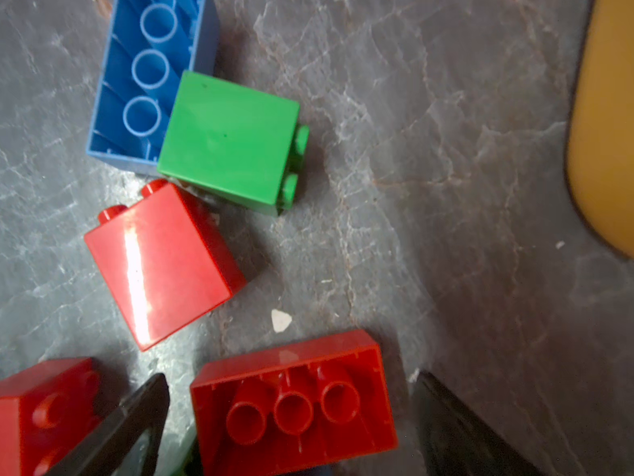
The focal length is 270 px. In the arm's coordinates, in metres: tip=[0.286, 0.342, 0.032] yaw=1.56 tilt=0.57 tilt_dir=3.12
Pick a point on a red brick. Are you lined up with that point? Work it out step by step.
Red brick: at (292, 423)
Where the gripper would land: (282, 391)
Gap right in the image ~ 0.003 m
Gap up in the image ~ -0.009 m
Image right, in the arm's axes = (cos(yaw), sin(yaw)) = (cos(1.56), sin(1.56)) = (0.011, 1.000)
Image up, in the arm's axes = (-sin(yaw), cos(yaw)) = (-1.000, 0.011)
Move = gap right * image right + gap up * image up = 0.003 * (0.011, 1.000) + (-0.009) * (-1.000, 0.011) = (0.009, 0.003) m
Target = tip + move = (0.286, 0.342) + (0.009, 0.003) = (0.295, 0.345) m
Length of the move = sqrt(0.009**2 + 0.003**2) = 0.009 m
Lined up (within 0.02 m)? 0.009 < 0.02, so yes
